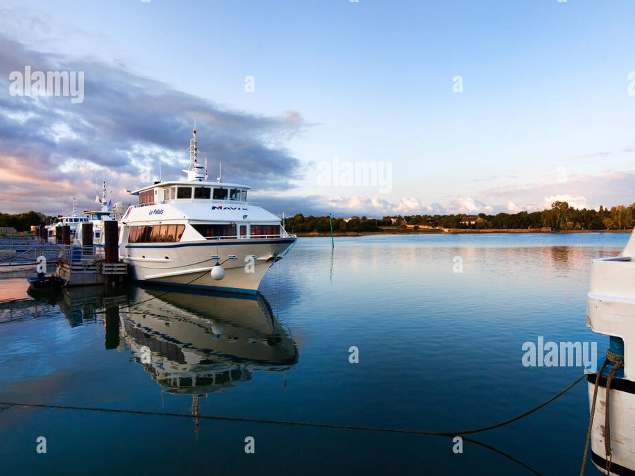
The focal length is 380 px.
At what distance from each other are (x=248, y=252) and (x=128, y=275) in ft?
42.9

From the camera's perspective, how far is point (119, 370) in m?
12.1

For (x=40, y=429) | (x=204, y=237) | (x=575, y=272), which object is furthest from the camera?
(x=575, y=272)

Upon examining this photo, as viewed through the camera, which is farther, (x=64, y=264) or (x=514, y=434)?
(x=64, y=264)

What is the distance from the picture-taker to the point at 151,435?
26.7 ft

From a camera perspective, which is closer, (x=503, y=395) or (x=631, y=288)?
(x=631, y=288)

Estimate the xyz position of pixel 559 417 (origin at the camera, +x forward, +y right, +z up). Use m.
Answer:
(7.68, 4.99, -3.66)

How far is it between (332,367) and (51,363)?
340 inches

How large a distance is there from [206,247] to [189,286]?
3.86 metres

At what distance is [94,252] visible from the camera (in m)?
32.9

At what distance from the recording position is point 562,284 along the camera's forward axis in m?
23.7

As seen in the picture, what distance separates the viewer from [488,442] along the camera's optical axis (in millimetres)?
7052

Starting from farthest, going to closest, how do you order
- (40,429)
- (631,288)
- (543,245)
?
1. (543,245)
2. (40,429)
3. (631,288)

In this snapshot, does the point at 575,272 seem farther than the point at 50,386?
Yes

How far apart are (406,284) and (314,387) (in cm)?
1751

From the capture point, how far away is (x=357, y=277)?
1250 inches

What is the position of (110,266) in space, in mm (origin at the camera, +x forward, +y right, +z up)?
(27782, -13913, -1768)

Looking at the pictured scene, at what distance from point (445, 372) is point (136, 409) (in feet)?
24.9

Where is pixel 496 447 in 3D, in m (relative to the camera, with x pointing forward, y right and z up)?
(6.86, 3.23, -3.73)

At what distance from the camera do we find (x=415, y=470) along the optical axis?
20.9 ft

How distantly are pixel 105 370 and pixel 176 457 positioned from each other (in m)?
6.19

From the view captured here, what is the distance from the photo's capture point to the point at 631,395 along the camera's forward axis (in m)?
4.68

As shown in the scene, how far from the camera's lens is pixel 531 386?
30.2 ft
